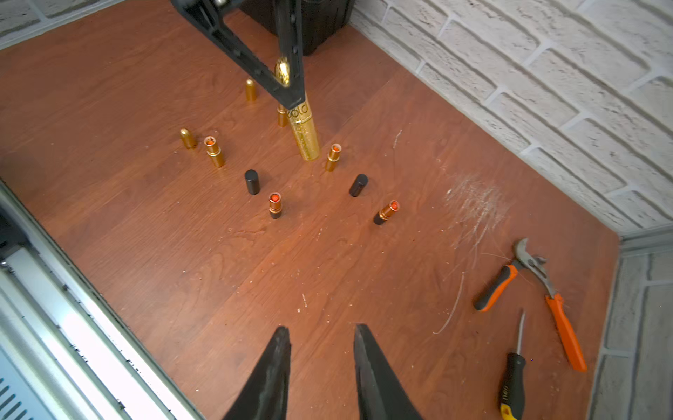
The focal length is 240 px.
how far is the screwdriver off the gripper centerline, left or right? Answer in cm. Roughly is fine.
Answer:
It's 28 cm to the right.
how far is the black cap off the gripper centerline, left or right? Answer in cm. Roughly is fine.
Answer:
It's 12 cm to the left.
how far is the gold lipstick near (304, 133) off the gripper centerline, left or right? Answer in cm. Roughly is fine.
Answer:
It's 2 cm to the left.
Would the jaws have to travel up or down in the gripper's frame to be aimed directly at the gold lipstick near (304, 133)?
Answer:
For pointing at the gold lipstick near (304, 133), the required vertical shift in the gripper frame is up.
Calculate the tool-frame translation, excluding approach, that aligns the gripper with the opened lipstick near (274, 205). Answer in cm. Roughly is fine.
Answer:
It's 8 cm to the left and 7 cm down.
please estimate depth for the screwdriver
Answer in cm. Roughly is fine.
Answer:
The screwdriver sits about 35 cm away.
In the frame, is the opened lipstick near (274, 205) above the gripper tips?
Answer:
Yes.
